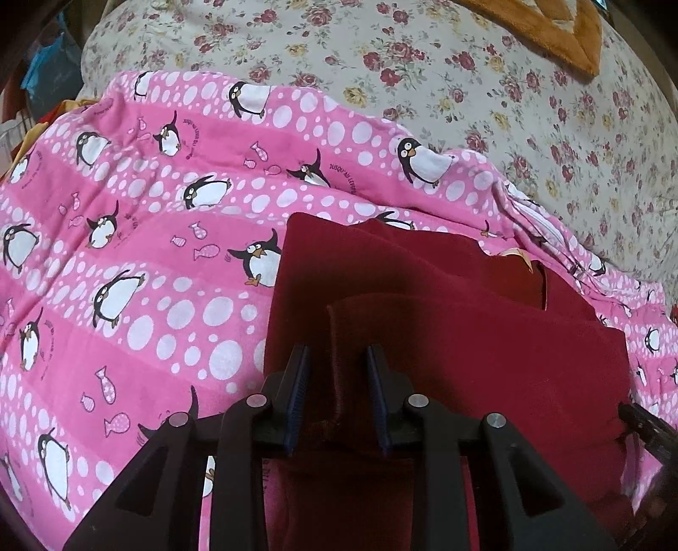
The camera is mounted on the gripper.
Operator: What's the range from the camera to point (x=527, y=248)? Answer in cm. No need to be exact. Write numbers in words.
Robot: twenty-five centimetres
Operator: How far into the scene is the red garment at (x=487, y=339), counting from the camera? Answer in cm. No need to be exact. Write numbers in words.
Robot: fifteen centimetres
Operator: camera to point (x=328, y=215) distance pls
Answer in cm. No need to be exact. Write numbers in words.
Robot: twenty-three centimetres
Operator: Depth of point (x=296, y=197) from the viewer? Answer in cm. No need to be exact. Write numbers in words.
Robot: twenty-four centimetres
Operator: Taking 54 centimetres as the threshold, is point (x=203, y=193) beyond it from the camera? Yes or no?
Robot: no
